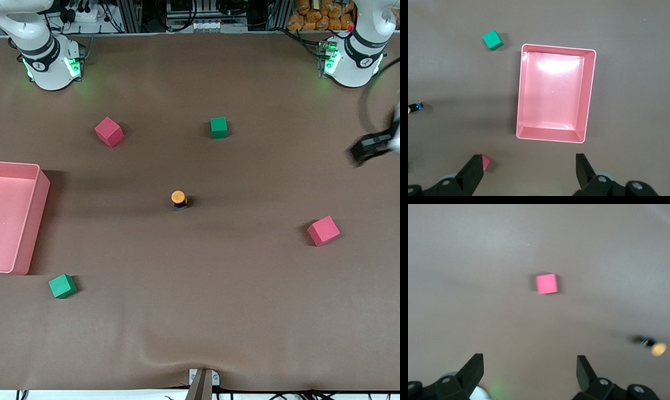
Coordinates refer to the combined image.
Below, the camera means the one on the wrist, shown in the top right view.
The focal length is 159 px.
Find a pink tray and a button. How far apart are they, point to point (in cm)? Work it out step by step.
Pink tray: pixel (551, 93), depth ≈ 63.5 cm
Button: pixel (413, 107), depth ≈ 60.4 cm
Gap in the image plane ≈ 53.8 cm
Depth gap = 63.5 - 60.4 = 3.1 cm
Total distance = sqrt(gap in the image plane^2 + depth gap^2) = sqrt(53.8^2 + 3.1^2) = 53.9 cm
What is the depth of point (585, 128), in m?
0.56
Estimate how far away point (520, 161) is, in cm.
68.4
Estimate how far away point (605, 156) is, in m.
0.68
